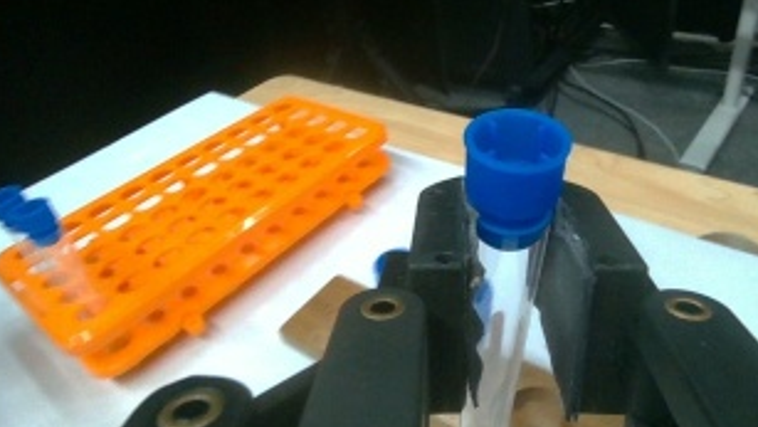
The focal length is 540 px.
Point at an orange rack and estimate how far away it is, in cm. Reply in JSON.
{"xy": [169, 240], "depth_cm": 32.4}
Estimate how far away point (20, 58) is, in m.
0.944
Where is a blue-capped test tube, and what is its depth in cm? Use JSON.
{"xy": [519, 141], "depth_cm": 8.4}
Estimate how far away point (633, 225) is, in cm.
35.8
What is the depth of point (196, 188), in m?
0.367
